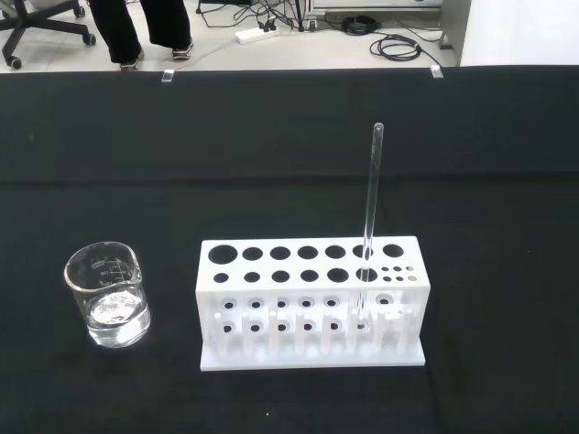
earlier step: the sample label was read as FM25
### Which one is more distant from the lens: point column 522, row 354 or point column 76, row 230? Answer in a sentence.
Point column 76, row 230 is the farther one.

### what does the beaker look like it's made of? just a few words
clear glass, by the look

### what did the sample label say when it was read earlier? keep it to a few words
it said FM25

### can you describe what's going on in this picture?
a white rack with rows of holes sits on a black-covered table, with a thin clear glass piece standing upright in it. to the left is a clear beaker with some colorless liquid in it. at the top you can see someone's legs, part of a rolling chair and some cables on the floor.

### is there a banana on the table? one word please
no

